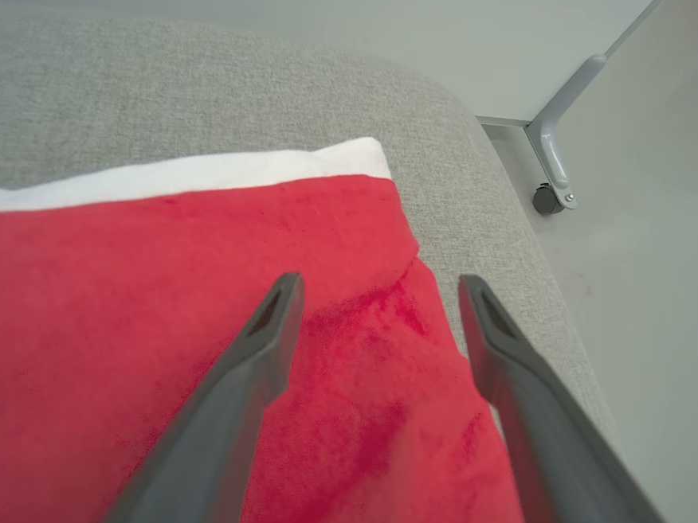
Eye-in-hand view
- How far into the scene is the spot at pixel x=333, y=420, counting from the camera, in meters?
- It's roughly 0.127 m from the lens.
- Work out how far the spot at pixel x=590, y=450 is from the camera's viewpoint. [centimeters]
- Looks like 6.1 cm.
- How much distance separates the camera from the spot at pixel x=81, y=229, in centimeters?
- Maybe 13.7 cm.
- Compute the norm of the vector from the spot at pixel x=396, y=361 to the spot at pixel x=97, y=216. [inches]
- Roughly 4.7 in.
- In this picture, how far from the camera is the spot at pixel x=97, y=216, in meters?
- 0.141 m from the camera.
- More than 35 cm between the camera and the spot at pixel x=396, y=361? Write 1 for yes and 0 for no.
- 0
